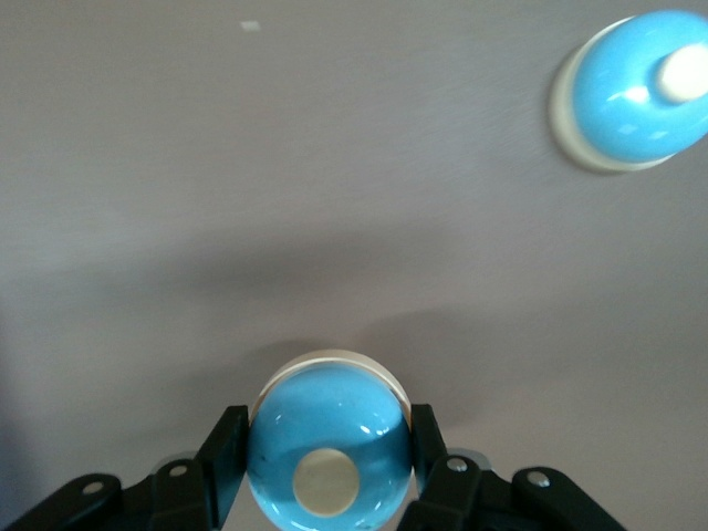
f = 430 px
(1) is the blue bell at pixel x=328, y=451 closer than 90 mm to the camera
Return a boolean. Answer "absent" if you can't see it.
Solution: False
